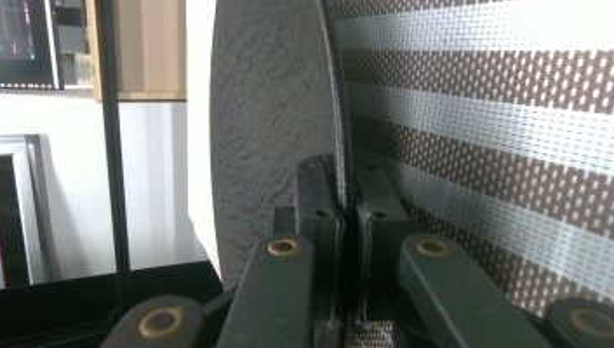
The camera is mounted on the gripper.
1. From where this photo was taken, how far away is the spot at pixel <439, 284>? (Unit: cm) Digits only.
6.3
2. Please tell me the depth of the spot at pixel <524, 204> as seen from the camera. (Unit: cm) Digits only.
8.7
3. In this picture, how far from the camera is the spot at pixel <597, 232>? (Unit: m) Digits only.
0.075
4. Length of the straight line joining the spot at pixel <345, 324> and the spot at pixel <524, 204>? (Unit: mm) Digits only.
49
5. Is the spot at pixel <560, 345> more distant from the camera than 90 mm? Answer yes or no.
No.
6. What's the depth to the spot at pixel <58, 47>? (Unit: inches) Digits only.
59.4
